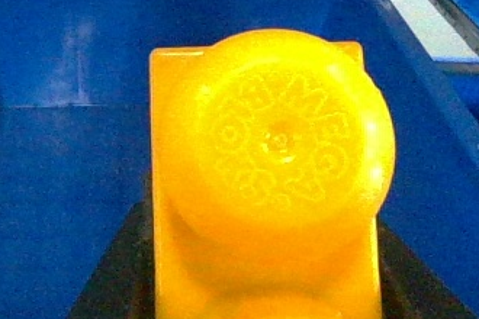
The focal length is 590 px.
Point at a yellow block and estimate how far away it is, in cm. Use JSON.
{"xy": [269, 212], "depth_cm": 6.6}
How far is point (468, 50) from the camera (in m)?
0.935
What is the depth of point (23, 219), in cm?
48.1
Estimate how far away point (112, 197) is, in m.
0.503
